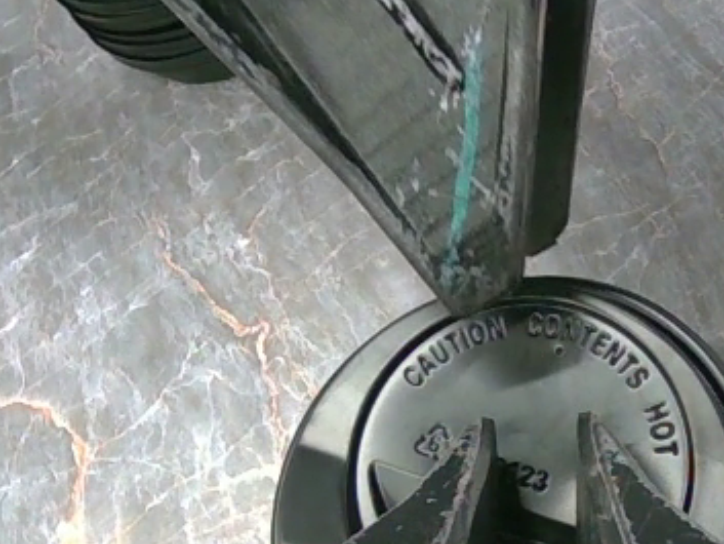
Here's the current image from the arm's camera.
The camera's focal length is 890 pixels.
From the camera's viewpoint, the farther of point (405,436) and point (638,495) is point (405,436).
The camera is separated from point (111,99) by 36 cm.
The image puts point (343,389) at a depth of 17 cm.
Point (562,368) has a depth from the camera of 15 cm.
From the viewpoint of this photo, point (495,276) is 14 cm away.
